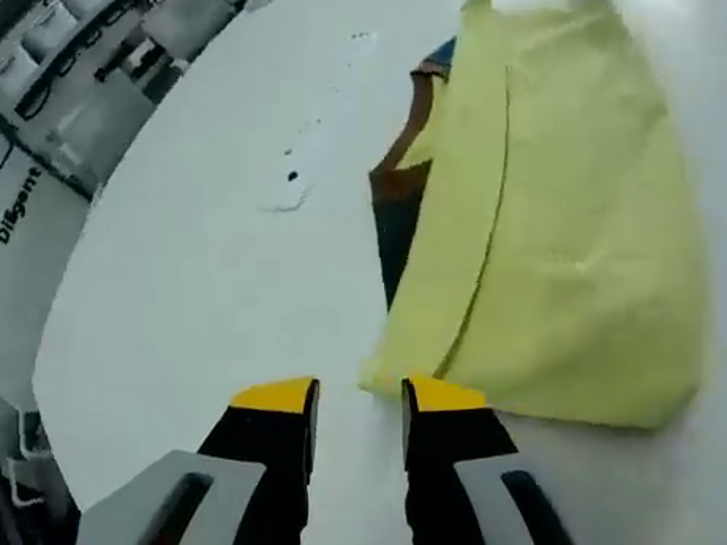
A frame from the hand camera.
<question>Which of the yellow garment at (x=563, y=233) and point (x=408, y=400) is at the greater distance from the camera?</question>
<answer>the yellow garment at (x=563, y=233)</answer>
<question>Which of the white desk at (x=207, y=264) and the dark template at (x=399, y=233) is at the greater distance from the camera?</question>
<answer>the white desk</answer>
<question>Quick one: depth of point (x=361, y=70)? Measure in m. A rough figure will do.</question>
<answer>0.30m</answer>
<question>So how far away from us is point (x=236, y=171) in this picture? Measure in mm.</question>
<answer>317mm</answer>
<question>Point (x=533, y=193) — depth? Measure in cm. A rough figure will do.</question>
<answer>17cm</answer>
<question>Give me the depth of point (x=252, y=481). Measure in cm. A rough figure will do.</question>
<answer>6cm</answer>
